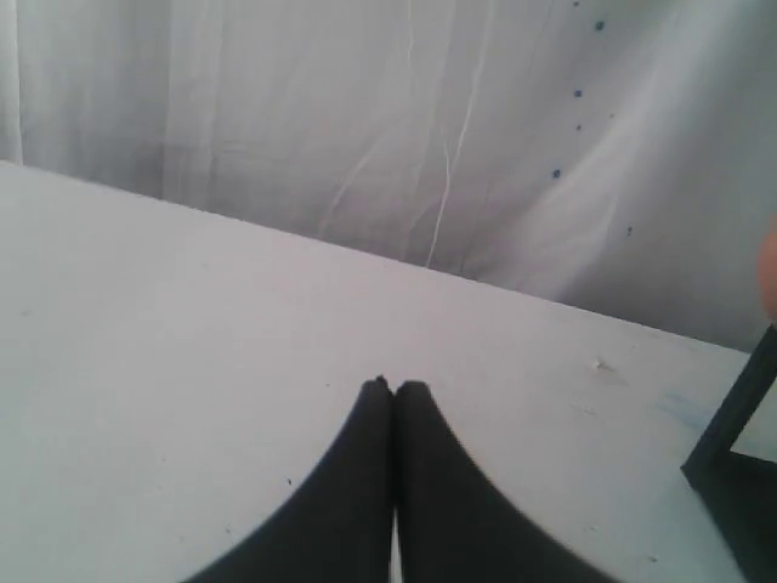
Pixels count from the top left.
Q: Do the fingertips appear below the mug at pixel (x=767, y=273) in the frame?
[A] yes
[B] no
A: A
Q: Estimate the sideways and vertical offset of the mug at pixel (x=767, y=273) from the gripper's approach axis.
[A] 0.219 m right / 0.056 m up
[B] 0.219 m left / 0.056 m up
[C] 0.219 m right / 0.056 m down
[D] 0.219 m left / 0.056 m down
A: C
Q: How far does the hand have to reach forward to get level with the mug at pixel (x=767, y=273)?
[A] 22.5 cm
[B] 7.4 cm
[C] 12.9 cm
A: A
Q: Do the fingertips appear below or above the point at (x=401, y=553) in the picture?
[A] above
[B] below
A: A
